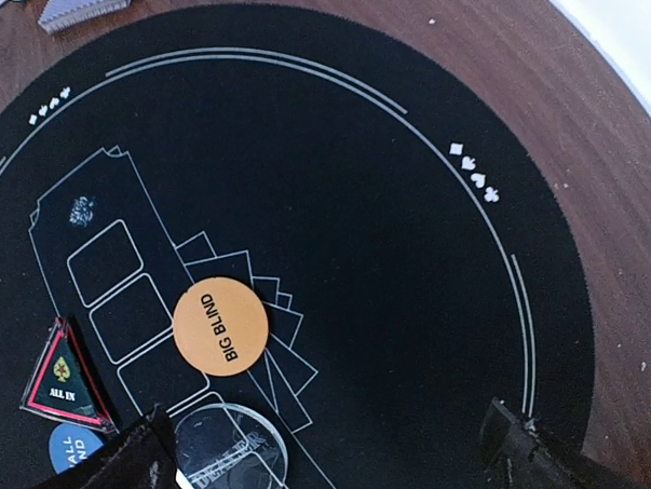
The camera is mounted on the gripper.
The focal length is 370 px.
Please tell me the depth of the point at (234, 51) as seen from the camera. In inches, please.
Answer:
8.1
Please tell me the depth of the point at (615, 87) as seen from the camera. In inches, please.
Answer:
8.4
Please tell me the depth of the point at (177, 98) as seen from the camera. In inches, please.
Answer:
7.8
